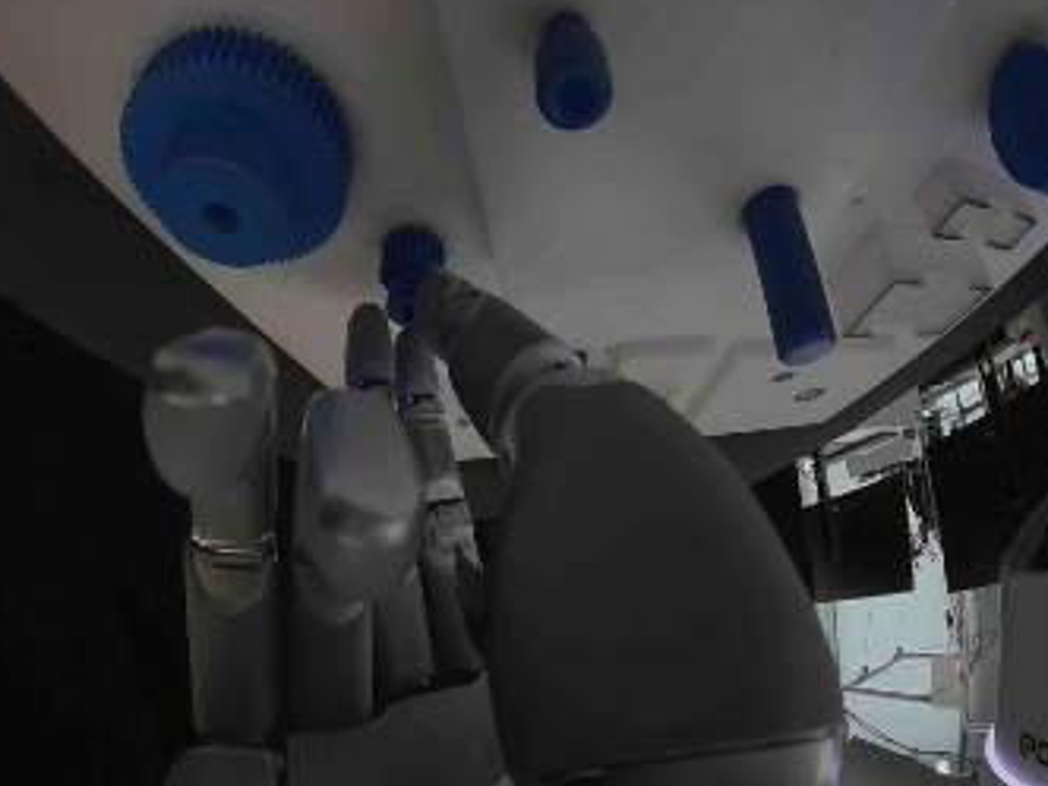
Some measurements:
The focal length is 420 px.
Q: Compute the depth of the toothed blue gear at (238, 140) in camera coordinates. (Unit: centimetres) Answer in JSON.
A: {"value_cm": 7.1}
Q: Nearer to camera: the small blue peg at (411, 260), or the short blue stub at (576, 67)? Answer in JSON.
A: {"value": "short blue stub"}
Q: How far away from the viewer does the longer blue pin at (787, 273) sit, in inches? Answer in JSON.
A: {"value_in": 3.5}
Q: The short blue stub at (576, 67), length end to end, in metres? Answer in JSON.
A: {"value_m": 0.019}
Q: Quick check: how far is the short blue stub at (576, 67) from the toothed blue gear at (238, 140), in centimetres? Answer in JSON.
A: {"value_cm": 6.9}
